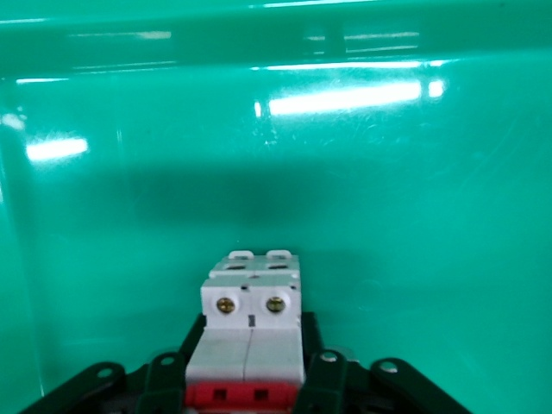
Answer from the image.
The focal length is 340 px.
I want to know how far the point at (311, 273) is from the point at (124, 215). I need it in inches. Around 3.7 in.
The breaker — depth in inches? Around 4.8 in.
